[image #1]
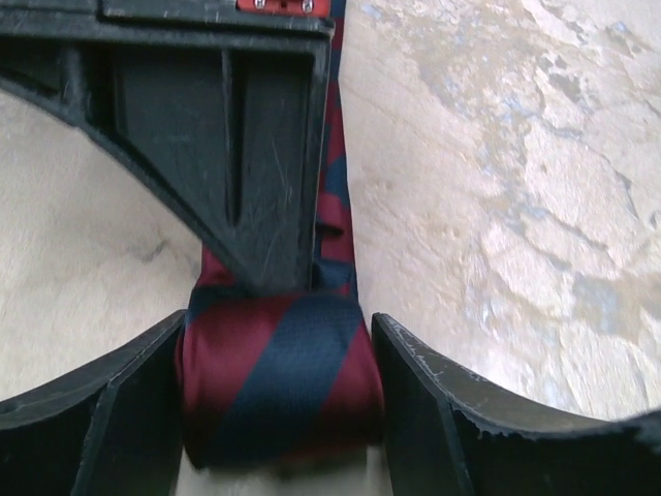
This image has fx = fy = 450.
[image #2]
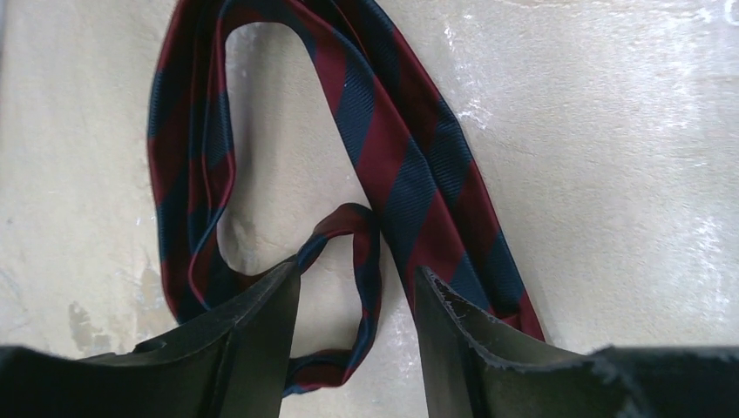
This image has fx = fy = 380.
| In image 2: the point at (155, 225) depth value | 23.2 centimetres |
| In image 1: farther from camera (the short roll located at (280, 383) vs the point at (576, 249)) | the point at (576, 249) |
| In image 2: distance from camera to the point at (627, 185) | 14.8 centimetres |
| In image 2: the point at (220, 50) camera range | 15.3 centimetres |
